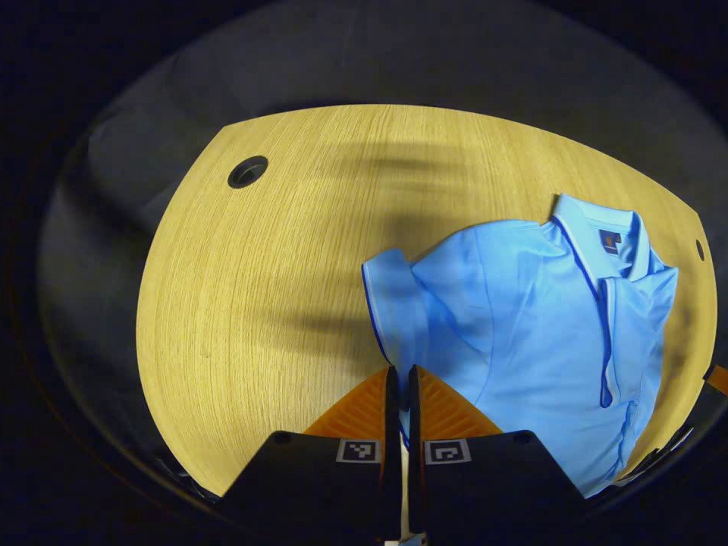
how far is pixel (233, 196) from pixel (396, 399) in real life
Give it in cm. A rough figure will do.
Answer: 29cm or so.
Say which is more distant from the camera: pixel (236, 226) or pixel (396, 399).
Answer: Pixel (236, 226) lies farther out.
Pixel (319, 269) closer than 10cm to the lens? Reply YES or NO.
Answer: NO
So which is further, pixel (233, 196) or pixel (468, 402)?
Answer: The farther one is pixel (233, 196).
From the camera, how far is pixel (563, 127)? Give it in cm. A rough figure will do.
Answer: Somewhere near 20cm.
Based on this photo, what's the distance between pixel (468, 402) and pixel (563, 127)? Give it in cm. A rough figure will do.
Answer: Best guess: 41cm.
